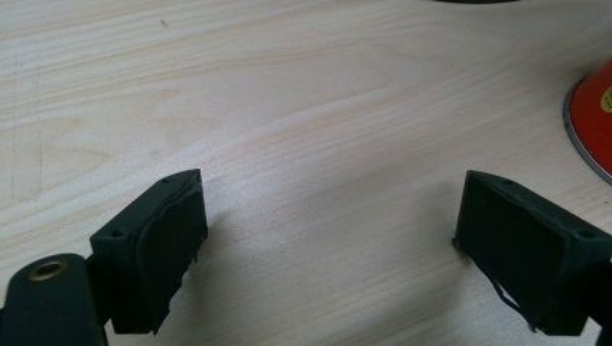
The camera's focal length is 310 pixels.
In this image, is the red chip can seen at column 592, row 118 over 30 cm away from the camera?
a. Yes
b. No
b

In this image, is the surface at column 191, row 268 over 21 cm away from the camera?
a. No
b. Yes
a

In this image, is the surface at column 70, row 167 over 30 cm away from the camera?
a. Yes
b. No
b

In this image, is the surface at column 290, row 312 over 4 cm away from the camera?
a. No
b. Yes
b

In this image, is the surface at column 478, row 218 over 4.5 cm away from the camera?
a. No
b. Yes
b

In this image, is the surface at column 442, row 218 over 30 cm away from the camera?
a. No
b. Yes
a

